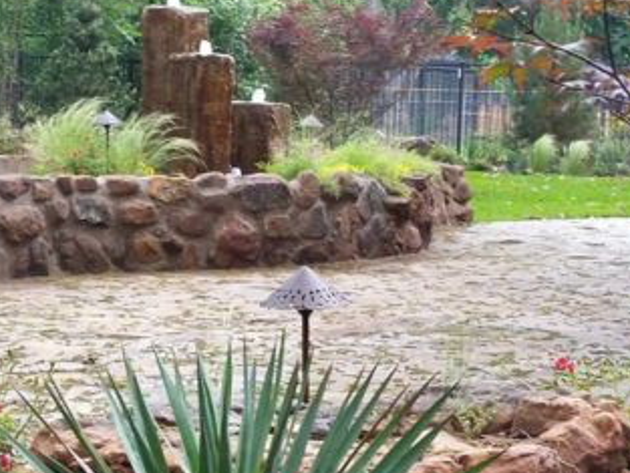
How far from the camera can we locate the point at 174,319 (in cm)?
707

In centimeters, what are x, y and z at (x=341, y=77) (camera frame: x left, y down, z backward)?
(-32, -193, -1776)

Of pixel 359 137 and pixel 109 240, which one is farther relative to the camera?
pixel 359 137

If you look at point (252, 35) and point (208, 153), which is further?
point (252, 35)

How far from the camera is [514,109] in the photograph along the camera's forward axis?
67.3ft

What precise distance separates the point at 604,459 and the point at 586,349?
310 centimetres

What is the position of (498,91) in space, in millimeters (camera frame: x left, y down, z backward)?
(-3053, -2415, -24413)

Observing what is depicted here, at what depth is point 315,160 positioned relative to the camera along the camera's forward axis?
10.2 metres

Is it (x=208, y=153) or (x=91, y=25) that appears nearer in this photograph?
(x=208, y=153)

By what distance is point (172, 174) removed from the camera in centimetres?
1007

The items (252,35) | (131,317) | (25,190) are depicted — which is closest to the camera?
(131,317)

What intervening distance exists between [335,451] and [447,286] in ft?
18.9

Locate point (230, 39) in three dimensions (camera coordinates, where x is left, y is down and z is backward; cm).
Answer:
(118, -276, -2045)

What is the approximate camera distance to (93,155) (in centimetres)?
985

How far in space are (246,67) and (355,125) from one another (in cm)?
475

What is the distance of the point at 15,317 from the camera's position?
7202 mm

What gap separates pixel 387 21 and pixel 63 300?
11.7 meters

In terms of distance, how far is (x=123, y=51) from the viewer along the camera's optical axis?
19104mm

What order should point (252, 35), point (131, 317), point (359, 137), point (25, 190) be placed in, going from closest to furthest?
point (131, 317)
point (25, 190)
point (359, 137)
point (252, 35)

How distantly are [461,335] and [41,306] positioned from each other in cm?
234

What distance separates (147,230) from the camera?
9244mm

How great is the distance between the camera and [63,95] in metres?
18.5

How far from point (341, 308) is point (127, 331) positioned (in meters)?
1.19
